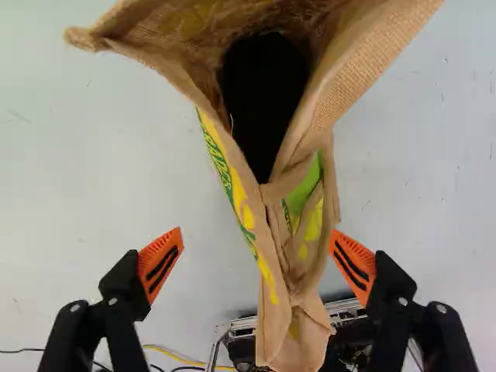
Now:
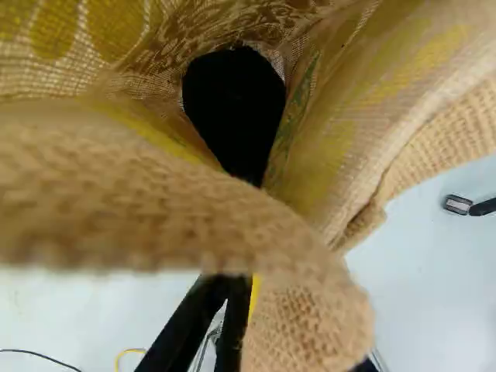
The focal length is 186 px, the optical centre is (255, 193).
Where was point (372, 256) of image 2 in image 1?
[415, 242]
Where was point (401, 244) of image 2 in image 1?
[456, 224]
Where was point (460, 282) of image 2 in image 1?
out of view
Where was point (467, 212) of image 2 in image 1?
out of view
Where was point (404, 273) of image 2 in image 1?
[453, 257]
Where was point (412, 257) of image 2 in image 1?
[467, 239]
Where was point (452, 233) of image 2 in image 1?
out of view
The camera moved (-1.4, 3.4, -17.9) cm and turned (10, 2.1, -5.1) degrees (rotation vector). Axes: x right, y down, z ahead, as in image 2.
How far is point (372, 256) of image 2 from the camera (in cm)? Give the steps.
Match in image 1: (415, 242)
Lens distortion: small
Corrected for the turn = (415, 242) rotated by (-10, -2.1, 5.1) degrees = (408, 291)
Parallax in x = 408 − 372 = 36 px
Pixels from centre = 408 − 255 = 153 px
Depth = (focal length × move right − pixels from centre × move ahead) / parallax = (186 × (-1.4) − 153 × (-17.9)) / 36 = (-260.4 − (-2738.7)) / 36 = 2478.3 / 36 = 68.8 cm
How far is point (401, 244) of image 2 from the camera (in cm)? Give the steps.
Match in image 1: (456, 224)
Lens distortion: too large to triangulate
Depth by eye ≈ 66.1 cm
